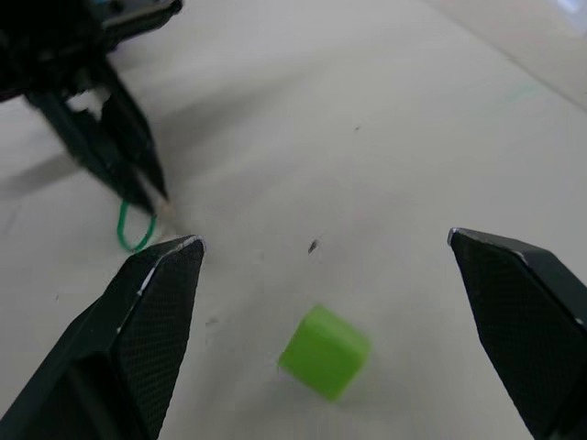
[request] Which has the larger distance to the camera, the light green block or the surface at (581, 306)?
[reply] the light green block
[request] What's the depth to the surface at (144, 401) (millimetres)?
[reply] 64 mm
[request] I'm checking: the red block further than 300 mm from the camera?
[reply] no red block in this image
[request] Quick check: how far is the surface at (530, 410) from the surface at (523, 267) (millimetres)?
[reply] 28 mm
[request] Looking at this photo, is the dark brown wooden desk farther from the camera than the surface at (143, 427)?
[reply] no dark brown wooden desk in view
